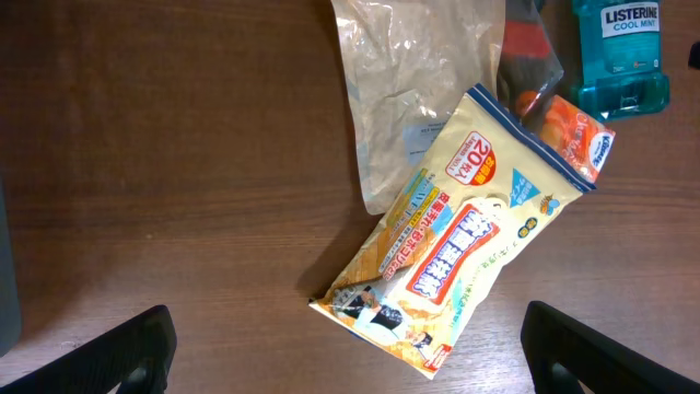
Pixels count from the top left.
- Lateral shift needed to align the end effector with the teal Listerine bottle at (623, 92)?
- Something like 24.2 cm to the right.
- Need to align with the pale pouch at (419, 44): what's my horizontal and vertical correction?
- Translate 5.6 cm to the right and 5.8 cm up.
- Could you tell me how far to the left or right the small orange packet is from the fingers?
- 19.8 cm to the right, approximately.
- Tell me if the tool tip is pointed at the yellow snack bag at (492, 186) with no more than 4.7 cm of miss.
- no
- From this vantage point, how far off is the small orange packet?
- Around 31.1 cm.
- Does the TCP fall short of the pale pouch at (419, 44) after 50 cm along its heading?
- no
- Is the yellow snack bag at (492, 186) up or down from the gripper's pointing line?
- For pointing at the yellow snack bag at (492, 186), the required vertical shift in the gripper frame is down.
